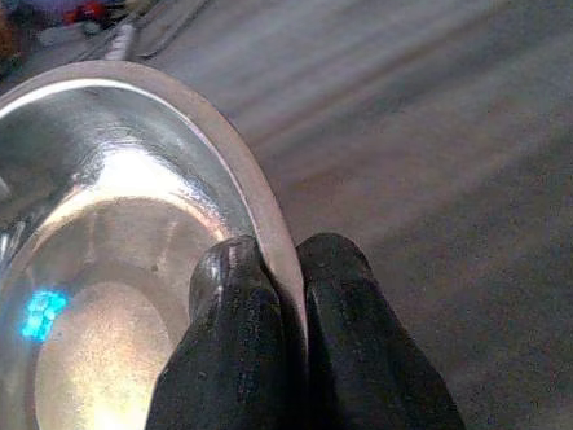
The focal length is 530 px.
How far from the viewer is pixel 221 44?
12.20 inches

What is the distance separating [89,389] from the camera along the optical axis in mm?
138

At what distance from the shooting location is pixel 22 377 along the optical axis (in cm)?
15.1

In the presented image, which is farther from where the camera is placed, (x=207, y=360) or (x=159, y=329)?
(x=159, y=329)

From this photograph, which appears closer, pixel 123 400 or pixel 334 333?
pixel 334 333

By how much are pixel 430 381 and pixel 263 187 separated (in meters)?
0.042

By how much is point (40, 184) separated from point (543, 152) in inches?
5.91

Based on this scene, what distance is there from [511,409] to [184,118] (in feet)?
0.293

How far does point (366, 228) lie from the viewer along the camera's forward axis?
6.21 inches

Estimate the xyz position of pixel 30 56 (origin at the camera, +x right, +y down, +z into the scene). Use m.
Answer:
(-0.231, -0.143, 0.452)

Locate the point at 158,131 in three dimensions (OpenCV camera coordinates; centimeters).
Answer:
(-3.2, -2.1, 12.8)

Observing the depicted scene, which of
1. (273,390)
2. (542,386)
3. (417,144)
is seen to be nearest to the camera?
(273,390)

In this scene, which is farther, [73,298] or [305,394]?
[73,298]

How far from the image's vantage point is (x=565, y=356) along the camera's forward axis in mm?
114

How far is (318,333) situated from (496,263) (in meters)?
0.082

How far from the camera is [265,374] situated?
62 mm

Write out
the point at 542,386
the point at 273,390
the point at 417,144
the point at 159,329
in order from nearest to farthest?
the point at 273,390
the point at 542,386
the point at 159,329
the point at 417,144

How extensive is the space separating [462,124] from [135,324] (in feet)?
0.406

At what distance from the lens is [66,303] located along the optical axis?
15.3cm

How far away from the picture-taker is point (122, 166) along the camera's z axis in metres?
0.147

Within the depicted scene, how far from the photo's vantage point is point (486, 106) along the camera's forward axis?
0.183m

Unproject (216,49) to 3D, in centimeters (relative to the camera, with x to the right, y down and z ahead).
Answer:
(-4.2, -9.7, 30.6)
